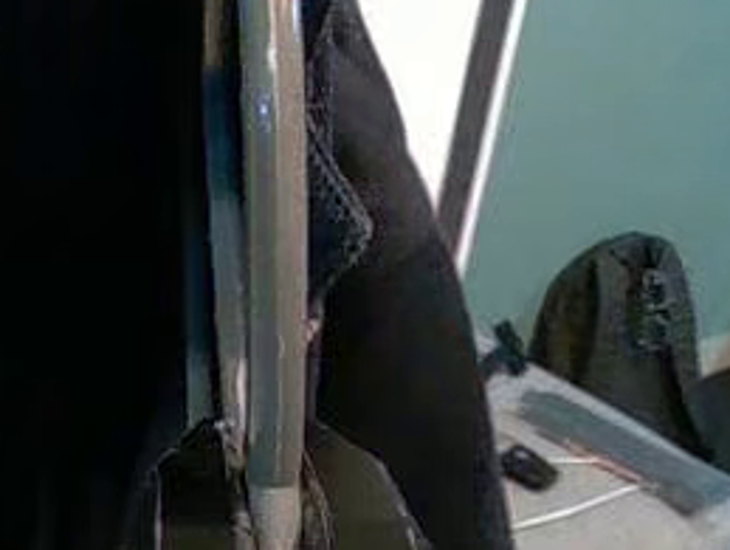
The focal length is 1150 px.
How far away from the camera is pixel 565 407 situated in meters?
1.273

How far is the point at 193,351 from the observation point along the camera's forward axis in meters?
0.114

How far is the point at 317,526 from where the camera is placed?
3.29 inches

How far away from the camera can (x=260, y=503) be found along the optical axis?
0.280 ft

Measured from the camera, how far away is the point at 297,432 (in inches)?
3.47

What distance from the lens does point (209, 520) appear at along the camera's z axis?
81 mm

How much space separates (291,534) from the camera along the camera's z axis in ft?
0.277
